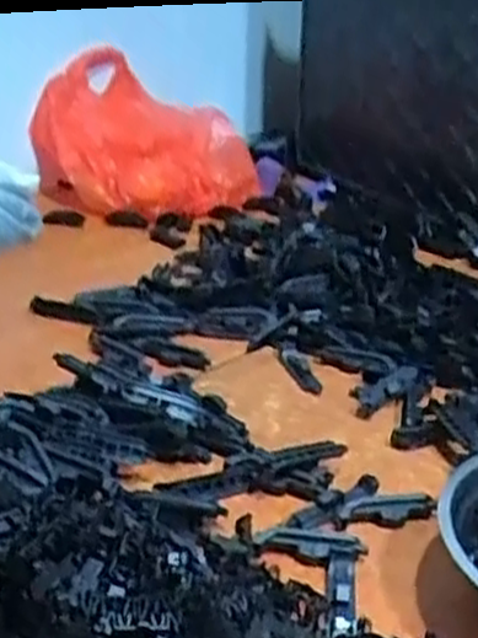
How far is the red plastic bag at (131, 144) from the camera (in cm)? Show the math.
Edge pixels: (31, 143), (246, 143)
Real span ≈ 28.8 cm
Apparent span = 246 - 31 = 215 px
Focal length ≈ 920 px
Depth = focal length · real span / apparent span = 920 · 28.8 / 215 = 123.2 cm
